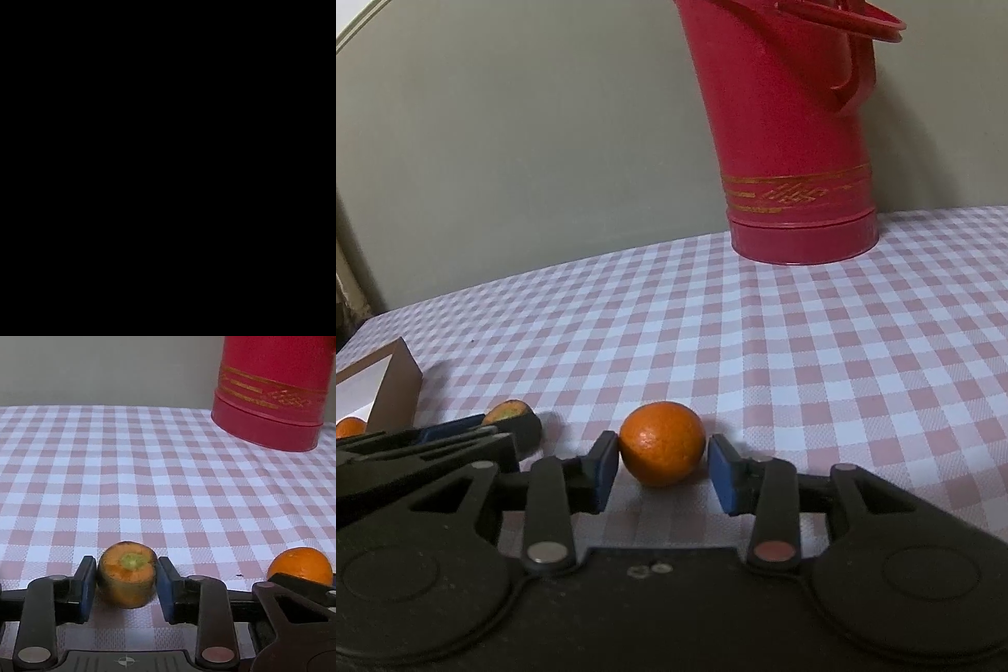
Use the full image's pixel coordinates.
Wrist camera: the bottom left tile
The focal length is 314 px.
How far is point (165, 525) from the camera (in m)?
0.218
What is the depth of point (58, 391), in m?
0.438
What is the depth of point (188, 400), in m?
0.449
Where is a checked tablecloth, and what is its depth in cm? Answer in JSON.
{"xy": [127, 471], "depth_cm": 27.5}
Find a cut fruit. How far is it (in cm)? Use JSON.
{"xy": [127, 579], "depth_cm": 14.1}
